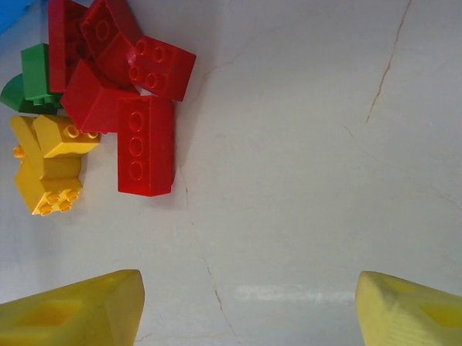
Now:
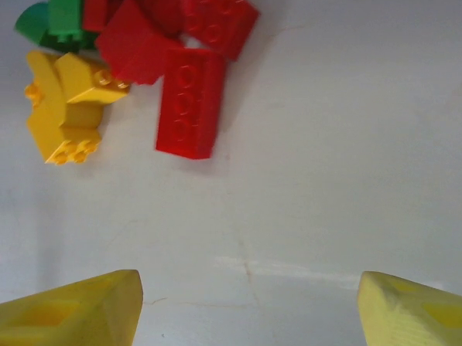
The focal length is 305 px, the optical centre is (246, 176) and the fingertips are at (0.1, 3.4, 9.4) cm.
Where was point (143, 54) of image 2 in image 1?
[98, 107]
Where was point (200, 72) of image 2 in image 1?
[146, 116]
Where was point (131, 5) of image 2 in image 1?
[84, 66]
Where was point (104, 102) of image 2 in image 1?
[79, 153]
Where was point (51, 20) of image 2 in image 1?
[25, 88]
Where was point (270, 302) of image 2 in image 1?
[244, 328]
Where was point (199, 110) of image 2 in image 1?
[148, 150]
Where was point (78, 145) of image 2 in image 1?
[60, 195]
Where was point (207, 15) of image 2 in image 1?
[145, 66]
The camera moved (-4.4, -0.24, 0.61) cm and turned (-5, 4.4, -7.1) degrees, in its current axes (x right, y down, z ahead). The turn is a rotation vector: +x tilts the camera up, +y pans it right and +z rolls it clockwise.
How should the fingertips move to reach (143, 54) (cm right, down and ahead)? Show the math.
Match in image 1: (98, 107)
Lens distortion: small
Corrected for the turn = (98, 107) rotated by (5, -4.4, 7.1) degrees = (76, 54)
Parallax in x = 76 - 143 = -67 px
Pixels from centre = 76 - 246 = -170 px
Depth = (focal length * move right - pixels from centre * move ahead) / parallax = (305 * (-4.4) - (-170) * 0.61) / (-67) = (-1342 - (-103.7)) / (-67) = -1238.3 / (-67) = 18.5 cm
Right of the camera = (x - centre x) * depth / focal length = (143 - 246) * 18.5 / 305 = -6.2 cm
Down from the camera = (y - centre y) * depth / focal length = (54 - 176) * 18.5 / 305 = -7.4 cm
Offset = (right, down, depth) - fingertips = (-6.2, -7.4, 18.5) - (0.1, 3.4, 9.4) = (-6.3, -10.8, 9.1) cm
Would closing now pinch that exact spot? no
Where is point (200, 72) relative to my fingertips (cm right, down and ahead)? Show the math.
Match in image 1: (146, 116)
Lens distortion: small
Corrected for the turn = (146, 116) rotated by (5, -4.4, 7.1) degrees = (127, 72)
Parallax in x = 127 - 200 = -73 px
Pixels from centre = 127 - 246 = -119 px
Depth = (focal length * move right - pixels from centre * move ahead) / parallax = (305 * (-4.4) - (-119) * 0.61) / (-73) = (-1342 - (-72.59)) / (-73) = -1269.41 / (-73) = 17.4 cm
Right of the camera = (x - centre x) * depth / focal length = (200 - 246) * 17.4 / 305 = -2.6 cm
Down from the camera = (y - centre y) * depth / focal length = (72 - 176) * 17.4 / 305 = -5.9 cm
Offset = (right, down, depth) - fingertips = (-2.6, -5.9, 17.4) - (0.1, 3.4, 9.4) = (-2.7, -9.3, 8.0) cm
Would closing now pinch that exact spot? no
